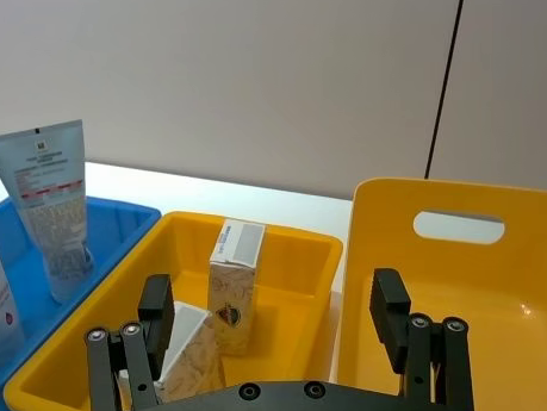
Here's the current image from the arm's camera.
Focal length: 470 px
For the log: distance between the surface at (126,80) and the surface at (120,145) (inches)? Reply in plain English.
The surface at (120,145) lies at a distance from the surface at (126,80) of about 4.2 in.
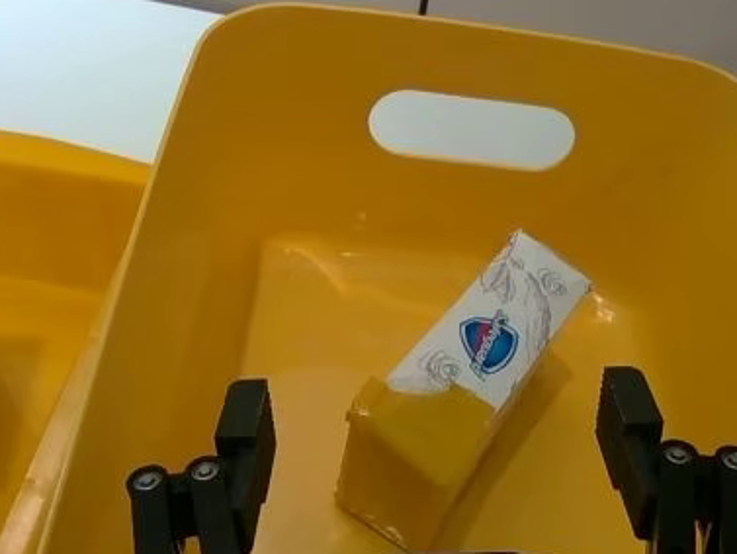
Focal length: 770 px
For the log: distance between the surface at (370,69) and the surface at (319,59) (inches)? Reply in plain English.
The surface at (319,59) lies at a distance from the surface at (370,69) of about 0.7 in.
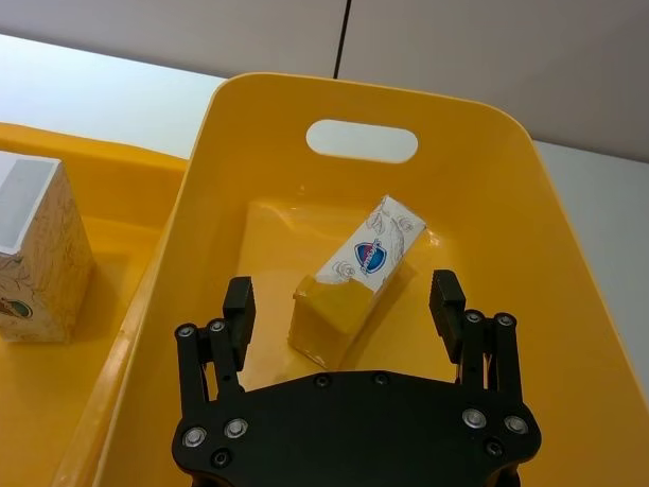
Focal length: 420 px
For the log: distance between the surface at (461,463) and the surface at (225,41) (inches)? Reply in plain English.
The surface at (225,41) lies at a distance from the surface at (461,463) of about 16.8 in.
